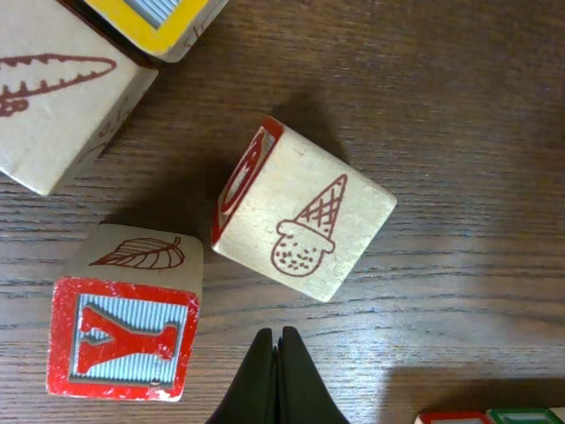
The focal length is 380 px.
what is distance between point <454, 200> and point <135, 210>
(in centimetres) Approximately 9.6 cm
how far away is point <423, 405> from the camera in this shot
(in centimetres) Approximately 14.8 cm
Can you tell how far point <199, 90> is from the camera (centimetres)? Approximately 9.8 cm
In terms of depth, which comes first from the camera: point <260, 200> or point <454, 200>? Point <260, 200>
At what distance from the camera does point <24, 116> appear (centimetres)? Approximately 6.6 cm
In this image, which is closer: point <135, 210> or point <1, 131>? Point <1, 131>
